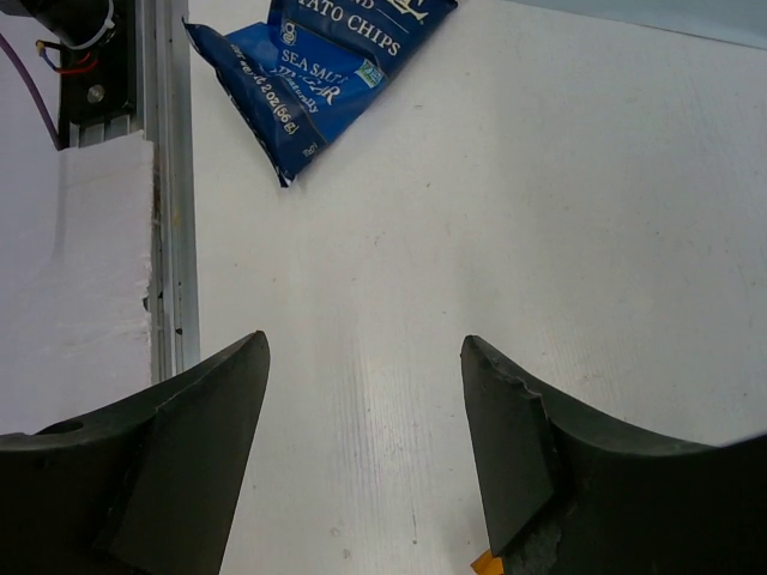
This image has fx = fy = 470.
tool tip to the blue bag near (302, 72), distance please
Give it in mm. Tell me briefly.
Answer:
305 millimetres in a straight line.
